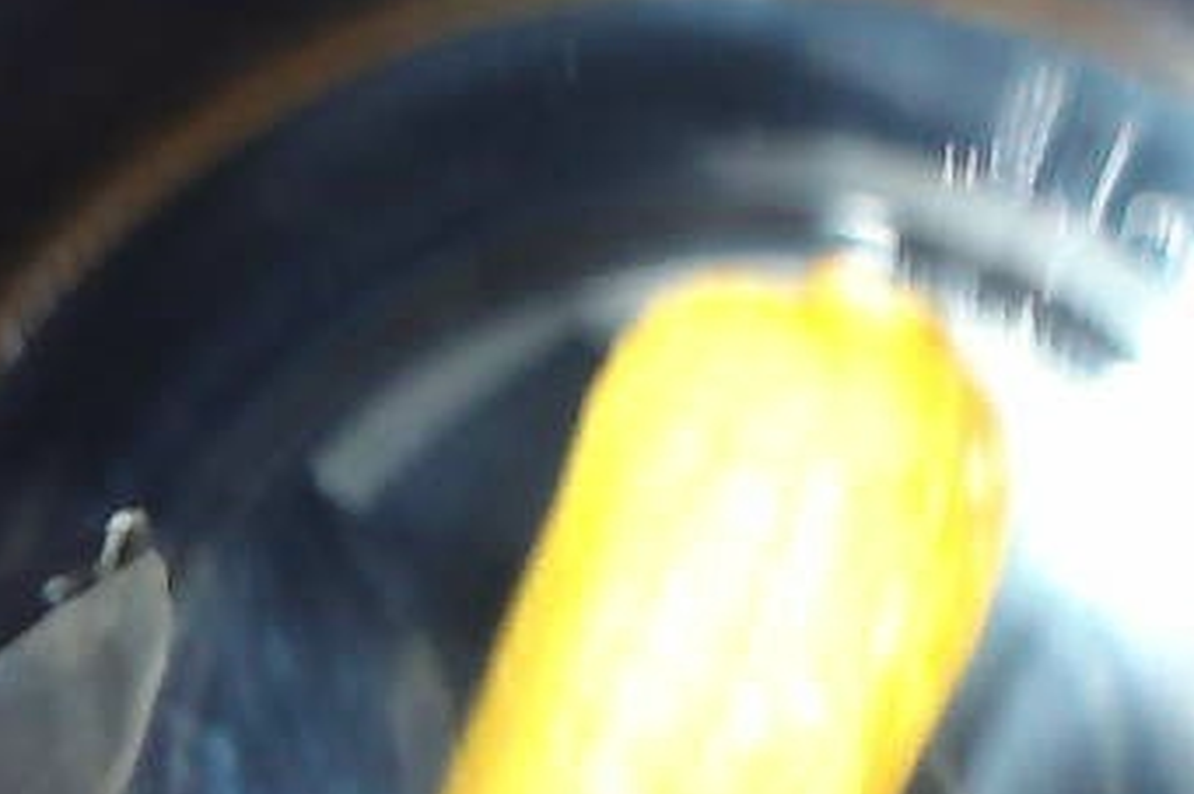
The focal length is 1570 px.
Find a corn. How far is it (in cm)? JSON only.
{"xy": [747, 648], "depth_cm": 12.1}
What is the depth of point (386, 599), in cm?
17.8
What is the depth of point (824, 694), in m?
0.121
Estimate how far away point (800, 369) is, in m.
0.129
